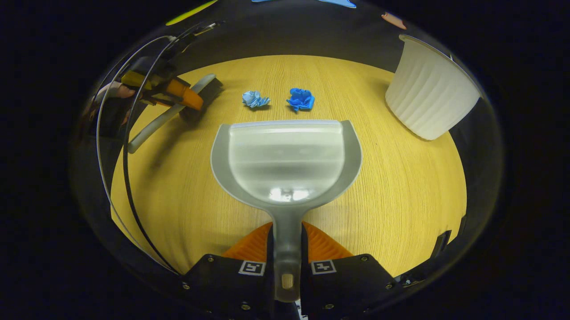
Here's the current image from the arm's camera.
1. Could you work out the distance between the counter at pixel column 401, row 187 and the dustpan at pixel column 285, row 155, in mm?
177 mm
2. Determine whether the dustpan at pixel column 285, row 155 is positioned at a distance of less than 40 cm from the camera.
yes
